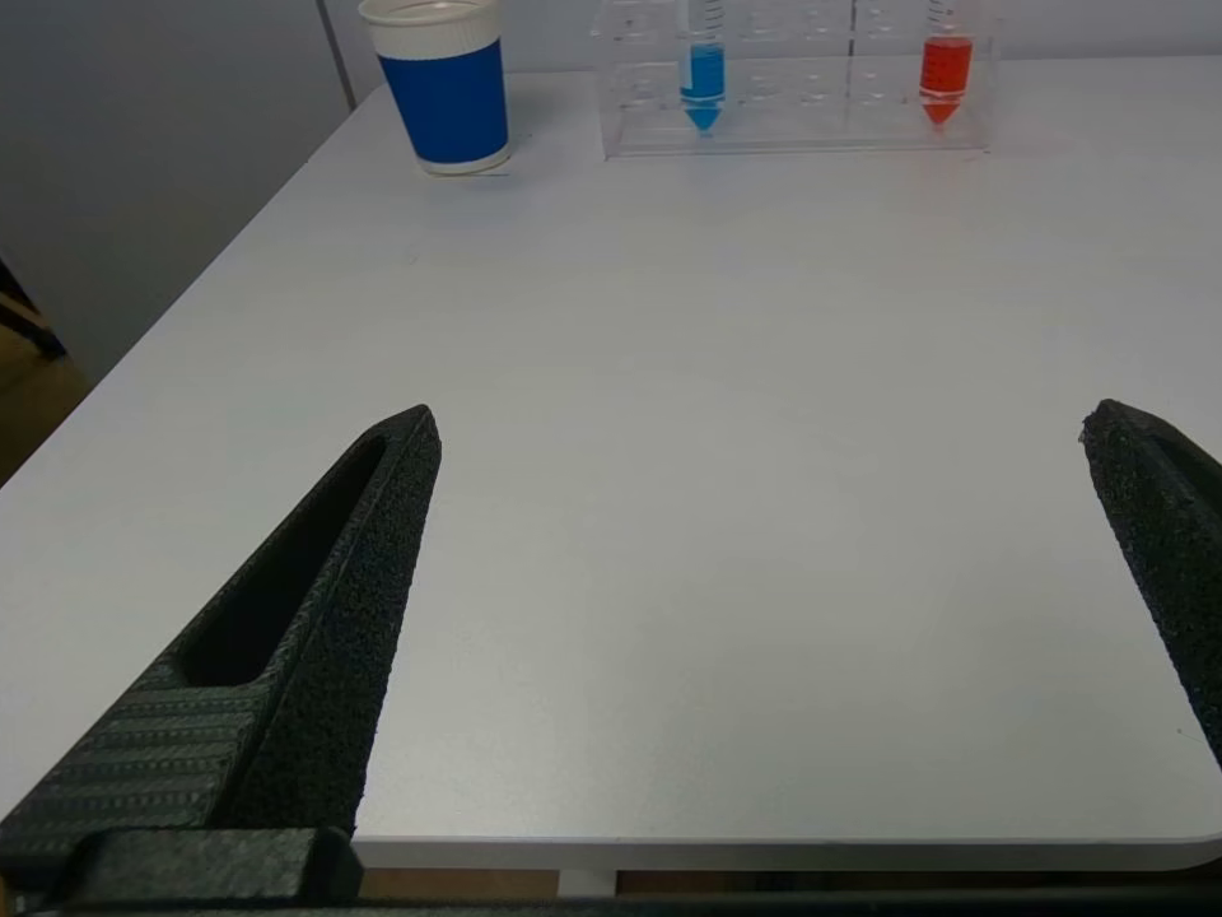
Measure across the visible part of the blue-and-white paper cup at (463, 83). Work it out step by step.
Real span ≈ 6.3 cm
Edge pixels: (392, 89), (503, 80)
Span in the image = sqrt((503 - 392)^2 + (89 - 80)^2) = 111 px
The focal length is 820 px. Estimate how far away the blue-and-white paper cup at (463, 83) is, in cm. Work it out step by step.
Distance from the camera = focal length * real span / span in the image = 820 * 6.3 / 111 = 46.5 cm
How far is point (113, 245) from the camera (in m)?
0.845
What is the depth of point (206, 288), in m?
0.415
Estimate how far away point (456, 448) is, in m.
0.318
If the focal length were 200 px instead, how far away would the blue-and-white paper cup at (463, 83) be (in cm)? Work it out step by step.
Distance from the camera = focal length * real span / span in the image = 200 * 6.3 / 111 = 11.4 cm
